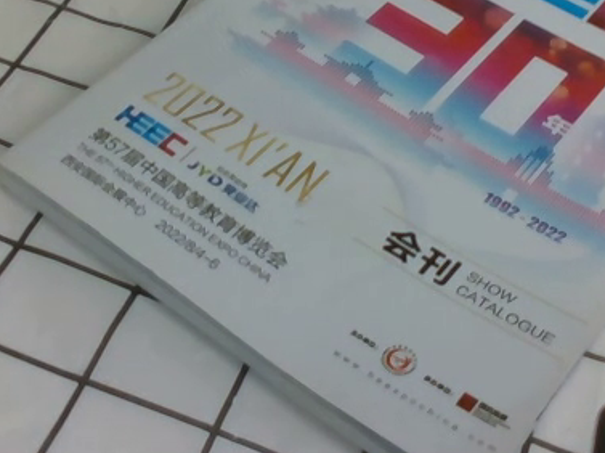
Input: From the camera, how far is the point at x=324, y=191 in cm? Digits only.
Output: 37.1
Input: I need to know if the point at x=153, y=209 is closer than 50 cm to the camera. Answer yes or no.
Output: Yes.
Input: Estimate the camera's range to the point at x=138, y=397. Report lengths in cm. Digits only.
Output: 32.7
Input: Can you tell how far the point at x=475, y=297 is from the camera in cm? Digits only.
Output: 34.8
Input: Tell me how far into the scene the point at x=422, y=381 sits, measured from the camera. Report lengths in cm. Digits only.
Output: 32.7
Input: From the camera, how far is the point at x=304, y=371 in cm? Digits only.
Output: 32.6
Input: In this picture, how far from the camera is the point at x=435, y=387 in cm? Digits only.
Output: 32.5
